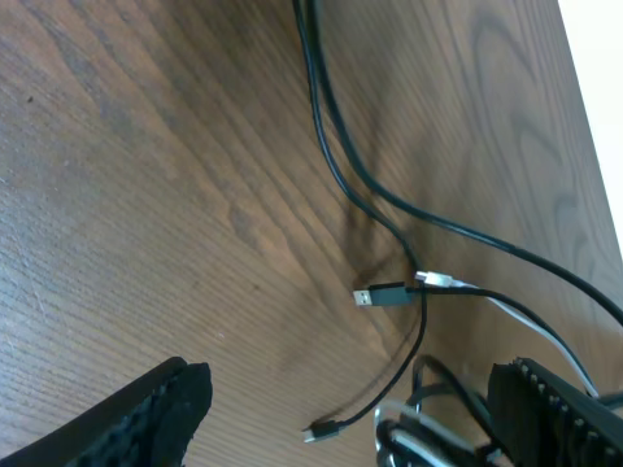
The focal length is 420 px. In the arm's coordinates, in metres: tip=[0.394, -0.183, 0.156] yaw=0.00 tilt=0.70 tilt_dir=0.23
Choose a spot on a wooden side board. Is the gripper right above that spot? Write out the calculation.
Wooden side board: pixel (151, 232)
Going straight down, the gripper lands at: (147, 223)
Gap right in the image ≈ 0.001 m
Gap up in the image ≈ -0.005 m
Image right, in the arm's axes = (cos(yaw), sin(yaw)) = (cos(0.00), sin(0.00)) = (1.000, 0.000)
Image up, in the arm's axes = (-sin(yaw), cos(yaw)) = (0.000, 1.000)
Move = gap right × image right + gap up × image up = 0.001 × (1.000, 0.000) + (-0.005) × (0.000, 1.000) = (0.001, -0.005) m
Target = tip + move = (0.394, -0.183) + (0.001, -0.005) = (0.395, -0.188) m
Length of the move = √(0.001² + (-0.005)²) = 0.005 m
Lined up (within 0.02 m)? 0.005 < 0.02, so yes
